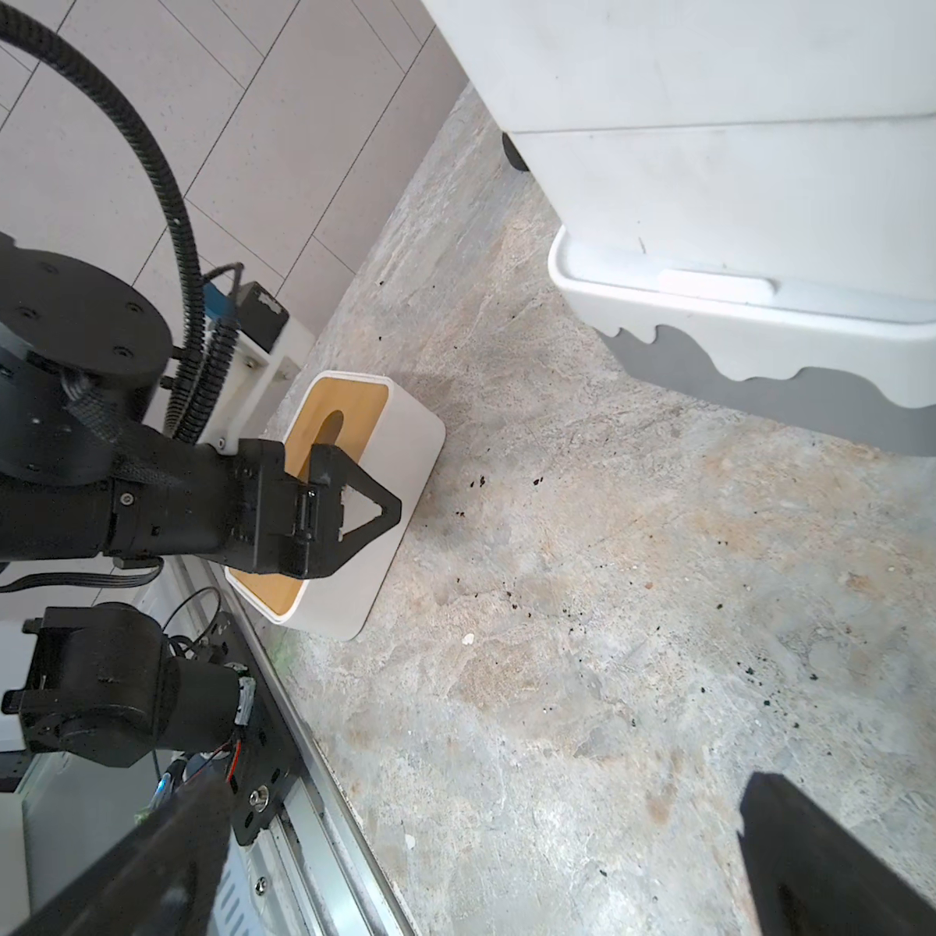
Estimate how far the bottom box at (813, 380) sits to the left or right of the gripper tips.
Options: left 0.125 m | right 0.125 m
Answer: right 0.125 m
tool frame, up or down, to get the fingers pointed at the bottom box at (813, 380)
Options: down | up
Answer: up
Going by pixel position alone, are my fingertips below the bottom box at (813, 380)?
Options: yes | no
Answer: yes
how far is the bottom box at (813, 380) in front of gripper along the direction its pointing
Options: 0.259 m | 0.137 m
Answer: 0.137 m
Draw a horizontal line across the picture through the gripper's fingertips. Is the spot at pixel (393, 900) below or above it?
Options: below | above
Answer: below
